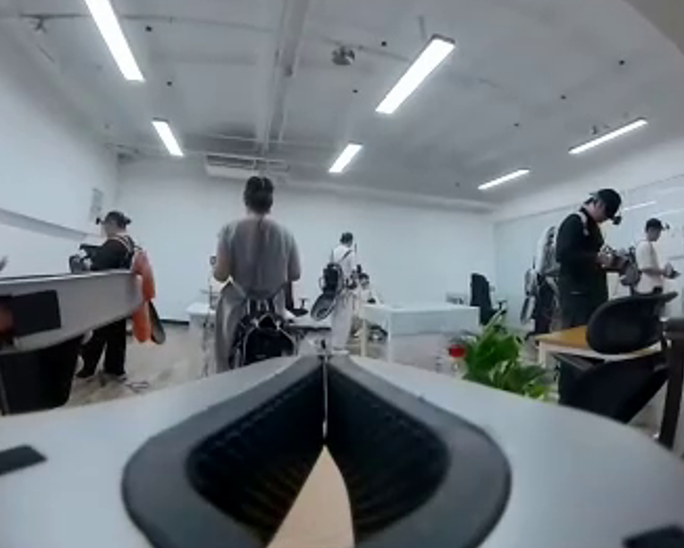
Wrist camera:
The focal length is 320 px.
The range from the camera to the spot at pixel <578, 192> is 4905 mm.
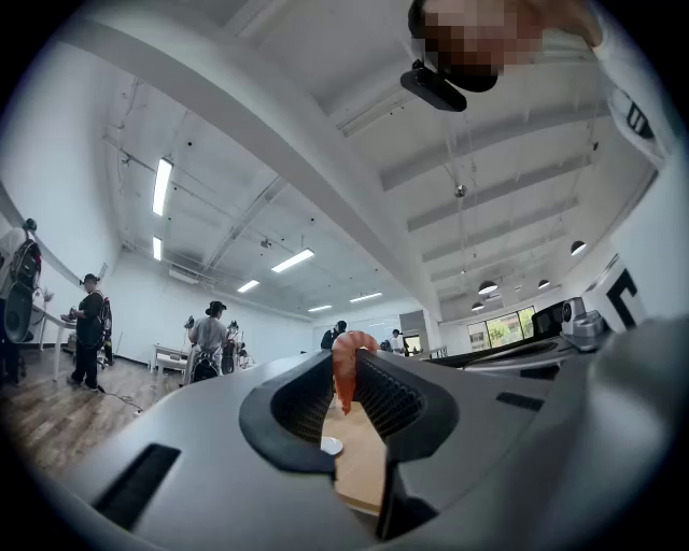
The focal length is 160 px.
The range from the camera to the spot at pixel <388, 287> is 6587 mm.
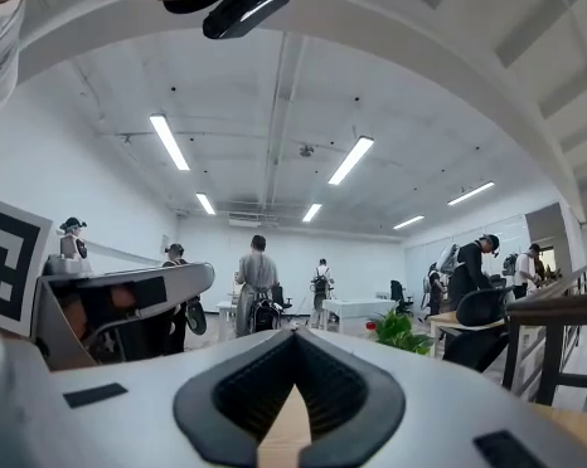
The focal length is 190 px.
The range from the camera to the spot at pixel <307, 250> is 5878 mm.
